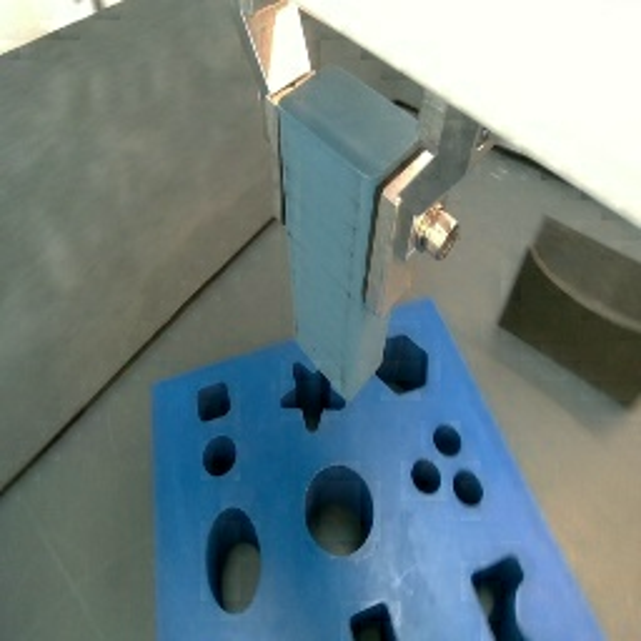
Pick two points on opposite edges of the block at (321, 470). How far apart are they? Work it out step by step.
True size ≈ 23.5 cm
Endpoints: (156, 470), (517, 470)
Size in the image = 517 − 156 = 361 px
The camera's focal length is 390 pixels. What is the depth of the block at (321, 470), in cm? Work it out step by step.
Depth = focal length × true size ÷ size in the image = 390 × 23.5 ÷ 361 = 25.4 cm
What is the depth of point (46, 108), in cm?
32.7
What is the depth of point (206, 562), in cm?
23.0
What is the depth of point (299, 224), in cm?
14.2
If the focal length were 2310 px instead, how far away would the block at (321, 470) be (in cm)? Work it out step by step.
Depth = focal length × true size ÷ size in the image = 2310 × 23.5 ÷ 361 = 150.4 cm
